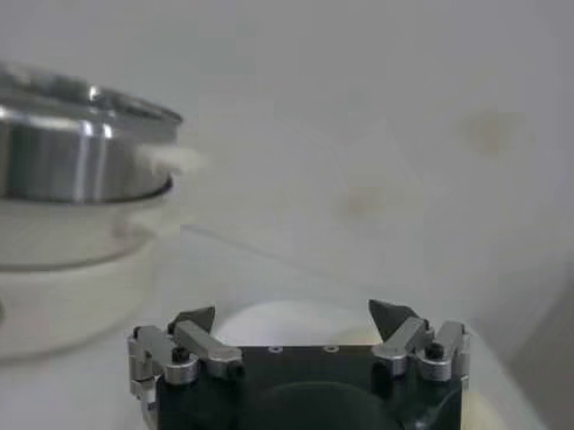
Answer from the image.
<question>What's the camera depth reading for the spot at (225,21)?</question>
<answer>62.4 cm</answer>
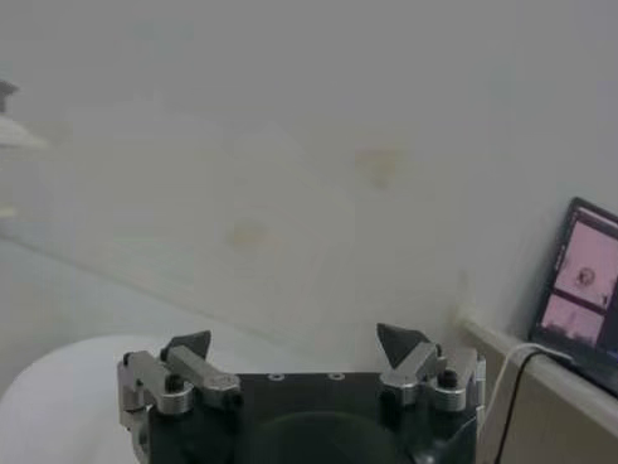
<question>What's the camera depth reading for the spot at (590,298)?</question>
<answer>72.9 cm</answer>
